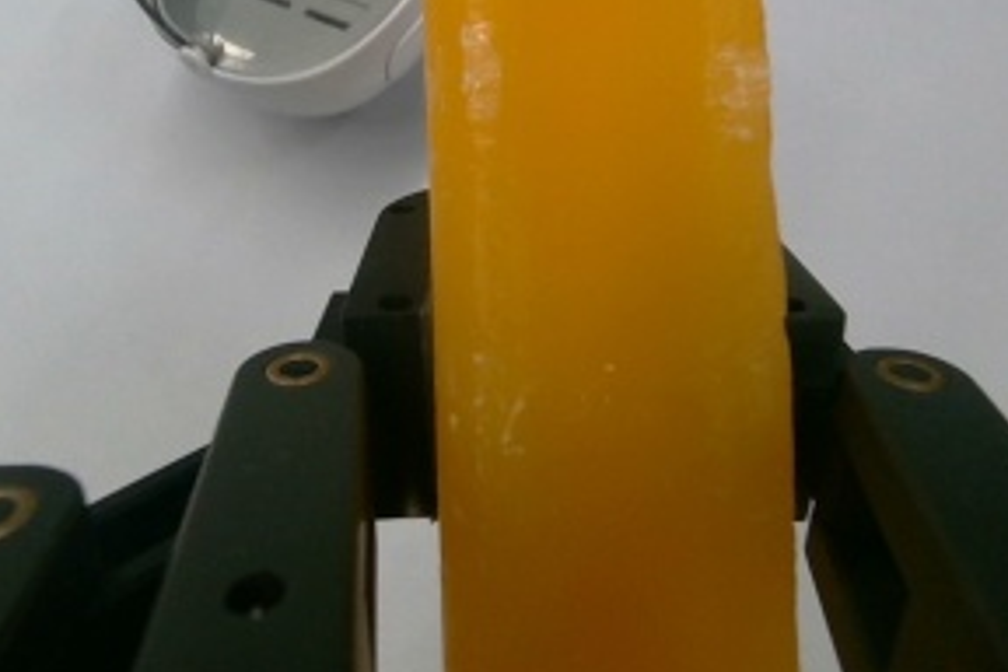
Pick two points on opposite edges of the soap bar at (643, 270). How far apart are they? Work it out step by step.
Physical span ≈ 3.4 cm
Edges: (435, 278), (778, 266)
Span in the image = √((778 − 435)² + (278 − 266)²) = 343 px
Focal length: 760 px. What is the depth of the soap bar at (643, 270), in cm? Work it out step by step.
Distance from the camera = focal length × physical span ÷ span in the image = 760 × 3.4 ÷ 343 = 7.5 cm
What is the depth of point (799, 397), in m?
0.081
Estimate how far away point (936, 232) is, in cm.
23.6
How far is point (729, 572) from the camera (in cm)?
7.3
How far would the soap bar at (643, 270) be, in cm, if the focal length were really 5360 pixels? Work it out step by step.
Distance from the camera = focal length × physical span ÷ span in the image = 5360 × 3.4 ÷ 343 = 53.1 cm
